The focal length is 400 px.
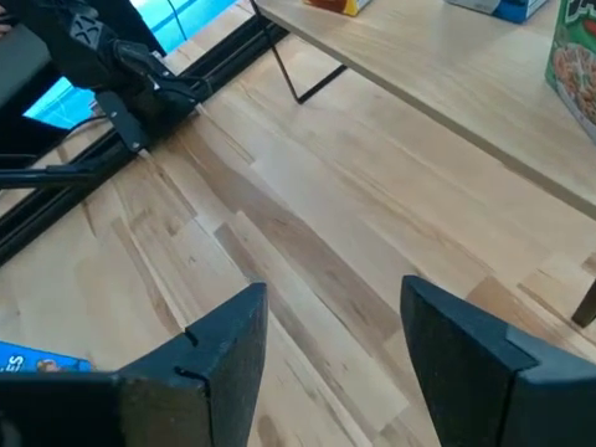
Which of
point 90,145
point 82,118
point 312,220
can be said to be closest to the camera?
point 312,220

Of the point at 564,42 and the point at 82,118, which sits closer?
the point at 564,42

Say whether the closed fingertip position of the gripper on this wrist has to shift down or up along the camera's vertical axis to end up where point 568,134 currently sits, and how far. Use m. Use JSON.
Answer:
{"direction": "up", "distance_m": 0.070}

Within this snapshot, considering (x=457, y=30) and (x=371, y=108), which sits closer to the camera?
(x=457, y=30)

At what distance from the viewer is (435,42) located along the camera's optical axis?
1.005 feet

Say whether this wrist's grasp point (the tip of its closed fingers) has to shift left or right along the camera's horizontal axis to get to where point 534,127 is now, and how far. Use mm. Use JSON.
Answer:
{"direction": "right", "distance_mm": 133}

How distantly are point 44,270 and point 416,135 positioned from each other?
52.5cm

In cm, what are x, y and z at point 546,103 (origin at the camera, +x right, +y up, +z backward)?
(15.4, 7.4, -24.6)

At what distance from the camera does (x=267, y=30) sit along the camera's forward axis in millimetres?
633

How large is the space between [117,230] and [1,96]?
440mm

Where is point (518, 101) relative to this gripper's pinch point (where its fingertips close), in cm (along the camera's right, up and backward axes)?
(13.0, 9.7, -14.5)

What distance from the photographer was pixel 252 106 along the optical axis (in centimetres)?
58.2

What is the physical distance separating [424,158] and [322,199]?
12.0 cm

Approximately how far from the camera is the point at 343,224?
1.410 feet

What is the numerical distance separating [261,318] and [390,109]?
446mm

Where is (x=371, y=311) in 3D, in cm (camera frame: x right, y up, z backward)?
(6.9, -8.1, -37.2)

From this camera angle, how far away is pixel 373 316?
1.211 feet

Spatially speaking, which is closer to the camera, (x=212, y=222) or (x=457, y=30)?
(x=457, y=30)

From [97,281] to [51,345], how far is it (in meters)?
0.090

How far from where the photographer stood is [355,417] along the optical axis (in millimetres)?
331

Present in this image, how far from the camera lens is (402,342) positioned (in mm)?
349

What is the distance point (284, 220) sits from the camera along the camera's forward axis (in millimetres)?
459

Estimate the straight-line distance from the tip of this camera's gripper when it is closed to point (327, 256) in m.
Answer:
0.309

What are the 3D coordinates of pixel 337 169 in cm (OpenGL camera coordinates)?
(4.6, 6.3, -47.1)

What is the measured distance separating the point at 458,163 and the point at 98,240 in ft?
1.535

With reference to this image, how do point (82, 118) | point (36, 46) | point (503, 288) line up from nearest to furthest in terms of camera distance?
point (503, 288), point (82, 118), point (36, 46)

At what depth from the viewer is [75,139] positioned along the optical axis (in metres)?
0.692
